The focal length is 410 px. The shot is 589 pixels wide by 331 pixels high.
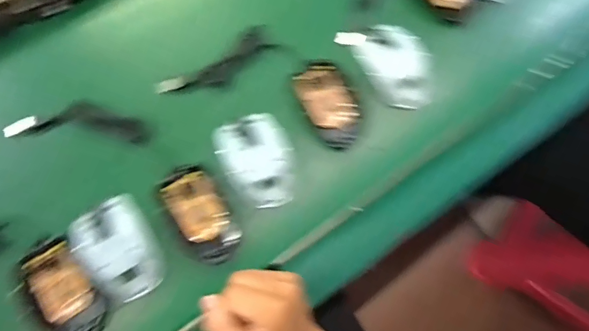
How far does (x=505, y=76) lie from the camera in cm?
47.9

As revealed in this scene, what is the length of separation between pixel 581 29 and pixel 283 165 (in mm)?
397

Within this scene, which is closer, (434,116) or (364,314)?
(434,116)

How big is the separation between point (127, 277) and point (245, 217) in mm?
123

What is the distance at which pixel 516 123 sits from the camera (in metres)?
0.455

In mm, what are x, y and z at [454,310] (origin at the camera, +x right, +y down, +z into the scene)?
(493, 448, 1267)

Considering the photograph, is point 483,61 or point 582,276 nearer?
point 483,61

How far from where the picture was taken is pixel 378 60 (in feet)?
1.512

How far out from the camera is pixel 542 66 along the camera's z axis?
47.6 cm

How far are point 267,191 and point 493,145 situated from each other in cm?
25.4

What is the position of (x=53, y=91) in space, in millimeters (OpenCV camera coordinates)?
(-324, -99, 554)

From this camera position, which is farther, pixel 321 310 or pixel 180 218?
pixel 321 310

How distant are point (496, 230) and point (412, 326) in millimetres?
402

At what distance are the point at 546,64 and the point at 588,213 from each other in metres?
0.348

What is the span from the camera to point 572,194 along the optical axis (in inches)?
28.00

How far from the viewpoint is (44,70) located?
1.730 ft

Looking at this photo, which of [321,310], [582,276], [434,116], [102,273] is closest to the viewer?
[102,273]

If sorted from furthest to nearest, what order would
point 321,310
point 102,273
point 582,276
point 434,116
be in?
point 582,276 > point 321,310 > point 434,116 > point 102,273

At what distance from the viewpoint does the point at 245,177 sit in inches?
16.32

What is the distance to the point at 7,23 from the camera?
1.524ft

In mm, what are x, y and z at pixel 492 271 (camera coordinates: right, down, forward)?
(585, 314, 1213)

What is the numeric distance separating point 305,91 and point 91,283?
291 mm

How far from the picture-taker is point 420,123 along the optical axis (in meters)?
0.480
